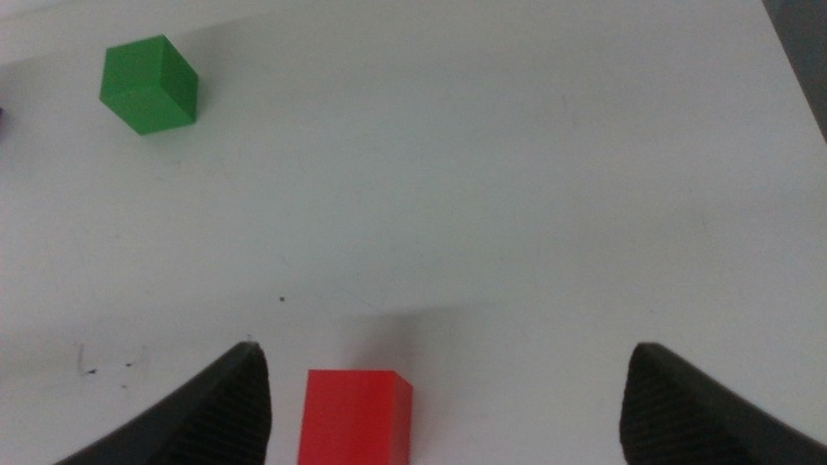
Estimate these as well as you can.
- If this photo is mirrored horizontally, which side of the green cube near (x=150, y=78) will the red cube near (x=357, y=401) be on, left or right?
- left
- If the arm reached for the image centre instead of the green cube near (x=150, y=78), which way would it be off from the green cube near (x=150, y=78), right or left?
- right
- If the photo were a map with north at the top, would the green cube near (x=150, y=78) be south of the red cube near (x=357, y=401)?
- no
